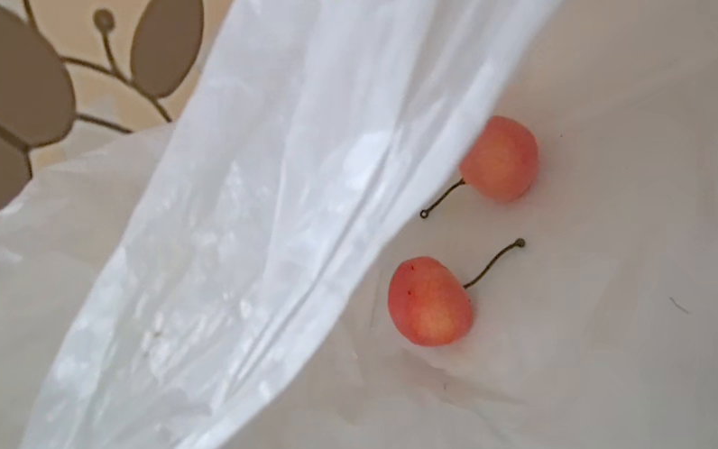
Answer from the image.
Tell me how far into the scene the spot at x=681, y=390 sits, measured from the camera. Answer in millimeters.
235 millimeters
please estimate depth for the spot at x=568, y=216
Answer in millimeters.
305 millimeters
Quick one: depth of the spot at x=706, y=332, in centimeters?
24.2 centimeters
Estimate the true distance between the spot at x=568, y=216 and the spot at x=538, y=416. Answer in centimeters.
9.5 centimeters
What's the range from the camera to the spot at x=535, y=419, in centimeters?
25.7 centimeters
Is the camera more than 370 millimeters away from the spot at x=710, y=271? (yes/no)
No
